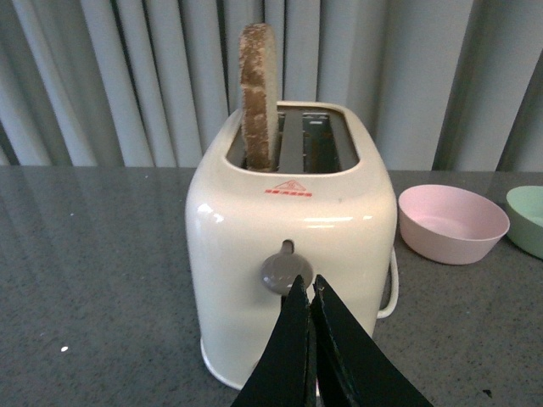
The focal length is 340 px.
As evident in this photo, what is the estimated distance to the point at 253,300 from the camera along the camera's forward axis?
0.188 meters

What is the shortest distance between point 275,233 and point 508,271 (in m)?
0.330

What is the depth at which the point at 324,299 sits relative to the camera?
0.276 feet

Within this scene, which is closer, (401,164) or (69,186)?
(69,186)

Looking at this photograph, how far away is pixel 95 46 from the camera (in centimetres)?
48.3

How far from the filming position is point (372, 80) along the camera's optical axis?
1.747 ft

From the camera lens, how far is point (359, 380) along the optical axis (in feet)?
0.204

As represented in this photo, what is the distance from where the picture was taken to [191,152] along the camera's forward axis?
57.4 cm

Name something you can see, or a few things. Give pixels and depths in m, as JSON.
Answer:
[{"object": "bread slice", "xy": [259, 94], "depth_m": 0.220}]

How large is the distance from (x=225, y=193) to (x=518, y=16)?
506mm

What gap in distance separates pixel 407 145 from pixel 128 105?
17.97 inches

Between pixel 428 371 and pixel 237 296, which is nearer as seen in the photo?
pixel 237 296

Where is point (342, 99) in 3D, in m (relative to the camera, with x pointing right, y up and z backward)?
(0.107, 0.164, -0.508)

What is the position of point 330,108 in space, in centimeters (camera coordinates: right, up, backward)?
(5.8, 9.7, -32.9)

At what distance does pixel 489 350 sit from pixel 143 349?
11.44 inches

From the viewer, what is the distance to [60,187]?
534 millimetres

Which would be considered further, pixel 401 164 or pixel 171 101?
pixel 401 164

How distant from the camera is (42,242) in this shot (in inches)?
16.20
